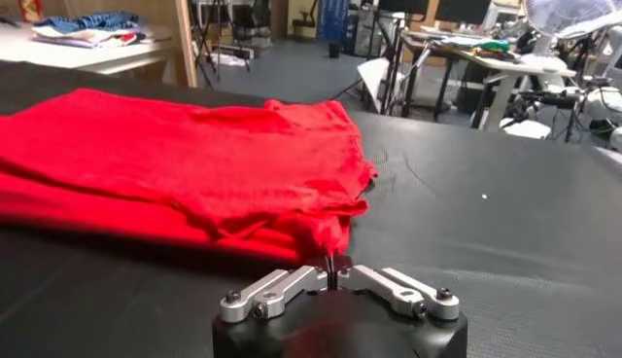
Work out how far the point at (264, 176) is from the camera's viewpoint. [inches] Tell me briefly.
I'd estimate 14.0 inches.
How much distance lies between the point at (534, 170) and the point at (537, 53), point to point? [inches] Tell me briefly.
roughly 49.0 inches
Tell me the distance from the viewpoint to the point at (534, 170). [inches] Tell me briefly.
It's about 17.7 inches away.
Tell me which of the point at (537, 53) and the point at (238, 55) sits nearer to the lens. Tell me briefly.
The point at (537, 53) is nearer the lens.
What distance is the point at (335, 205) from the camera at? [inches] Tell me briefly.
The depth is 11.6 inches.
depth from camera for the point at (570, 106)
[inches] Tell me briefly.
The depth is 48.4 inches.
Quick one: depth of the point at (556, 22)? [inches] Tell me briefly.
47.2 inches or so.
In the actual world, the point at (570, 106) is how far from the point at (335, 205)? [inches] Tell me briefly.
They're about 54.8 inches apart.
